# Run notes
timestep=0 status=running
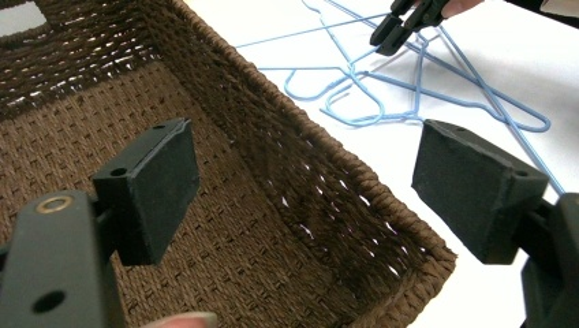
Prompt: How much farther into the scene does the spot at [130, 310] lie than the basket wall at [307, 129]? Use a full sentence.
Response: Subtracting the depth of the basket wall at [307, 129] from that of the spot at [130, 310] gives 4.8 centimeters.

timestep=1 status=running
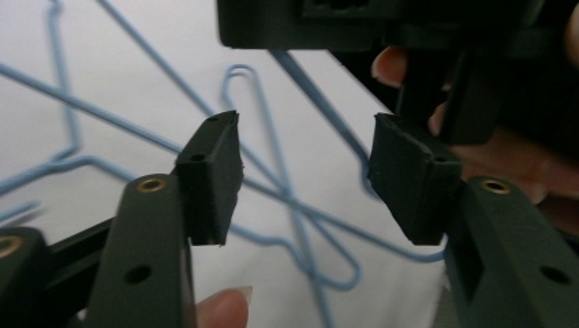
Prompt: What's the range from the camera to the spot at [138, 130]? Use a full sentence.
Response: The spot at [138, 130] lies at roughly 21.4 centimeters from the camera.

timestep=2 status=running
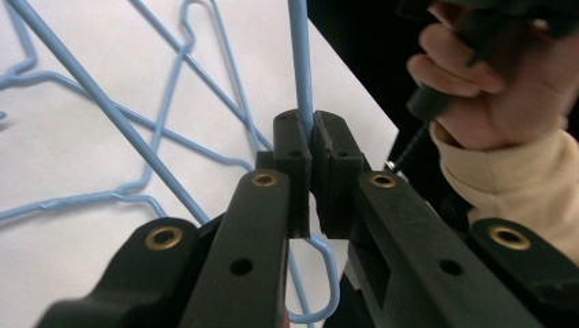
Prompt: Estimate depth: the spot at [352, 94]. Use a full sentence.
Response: The camera is separated from the spot at [352, 94] by 42.4 centimeters.

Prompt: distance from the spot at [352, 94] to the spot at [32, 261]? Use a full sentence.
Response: Measured in 3D, the distance from the spot at [352, 94] to the spot at [32, 261] is 38.3 centimeters.

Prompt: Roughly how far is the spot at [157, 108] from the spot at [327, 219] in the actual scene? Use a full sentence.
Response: From the spot at [157, 108] to the spot at [327, 219] it is 18.5 centimeters.

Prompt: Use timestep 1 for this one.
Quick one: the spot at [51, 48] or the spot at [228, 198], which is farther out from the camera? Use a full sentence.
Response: Checking the spot at [228, 198] against the spot at [51, 48], the farther from the camera turns out to be the spot at [51, 48].

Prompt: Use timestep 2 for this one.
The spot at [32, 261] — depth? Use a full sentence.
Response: The spot at [32, 261] appears at a camera distance of 14.9 centimeters.

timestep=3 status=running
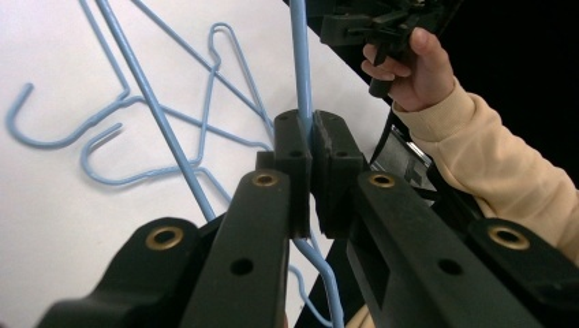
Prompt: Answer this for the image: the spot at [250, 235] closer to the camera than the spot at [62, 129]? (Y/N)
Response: Y

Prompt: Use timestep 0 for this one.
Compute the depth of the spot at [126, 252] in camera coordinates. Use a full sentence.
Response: The distance from the camera to the spot at [126, 252] is 7.6 centimeters.

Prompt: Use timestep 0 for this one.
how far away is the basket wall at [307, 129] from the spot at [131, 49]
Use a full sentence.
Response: Between the spot at [131, 49] and the basket wall at [307, 129], the distance is 30.0 centimeters.

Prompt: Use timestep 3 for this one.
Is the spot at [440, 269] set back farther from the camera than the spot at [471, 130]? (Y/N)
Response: N

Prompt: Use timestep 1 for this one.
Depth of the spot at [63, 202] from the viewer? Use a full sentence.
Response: From the look of it, the spot at [63, 202] is 17.0 centimeters from the camera.

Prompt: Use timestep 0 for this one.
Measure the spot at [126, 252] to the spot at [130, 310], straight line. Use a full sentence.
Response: A string stretched from the spot at [126, 252] to the spot at [130, 310] would measure 16.0 centimeters.

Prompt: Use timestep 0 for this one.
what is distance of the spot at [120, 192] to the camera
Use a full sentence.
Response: Measured from the camera, the spot at [120, 192] is 6.9 centimeters away.

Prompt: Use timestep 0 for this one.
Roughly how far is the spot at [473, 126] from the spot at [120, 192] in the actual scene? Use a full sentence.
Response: The segment joining the spot at [473, 126] and the spot at [120, 192] has a length of 35.4 centimeters.

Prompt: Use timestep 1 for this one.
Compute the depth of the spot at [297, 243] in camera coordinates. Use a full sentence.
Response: The photo places the spot at [297, 243] at a depth of 23.2 centimeters.

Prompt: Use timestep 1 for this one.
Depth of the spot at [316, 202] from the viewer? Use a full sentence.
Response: Looking through the camera, the spot at [316, 202] is about 26.5 centimeters away.

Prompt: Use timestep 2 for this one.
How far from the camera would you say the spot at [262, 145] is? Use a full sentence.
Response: From where the picture was taken, the spot at [262, 145] is about 28.0 centimeters away.

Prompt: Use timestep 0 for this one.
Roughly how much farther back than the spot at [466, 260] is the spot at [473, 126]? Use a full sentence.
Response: The additional distance from the camera to the spot at [473, 126], beyond the spot at [466, 260], is 8.9 centimeters.

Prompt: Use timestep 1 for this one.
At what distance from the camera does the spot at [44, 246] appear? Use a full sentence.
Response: The spot at [44, 246] has a depth from the camera of 6.2 centimeters.

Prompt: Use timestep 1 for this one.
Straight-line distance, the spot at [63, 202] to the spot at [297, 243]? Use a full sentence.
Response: The actual distance between the spot at [63, 202] and the spot at [297, 243] is close to 15.5 centimeters.

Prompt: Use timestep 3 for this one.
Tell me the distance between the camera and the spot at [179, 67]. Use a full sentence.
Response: The photo places the spot at [179, 67] at a depth of 34.6 centimeters.

